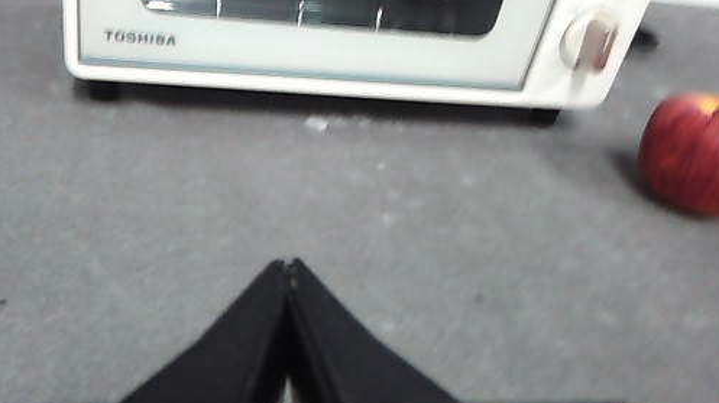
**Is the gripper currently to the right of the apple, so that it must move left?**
No

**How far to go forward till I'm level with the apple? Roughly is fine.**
Close to 268 millimetres.

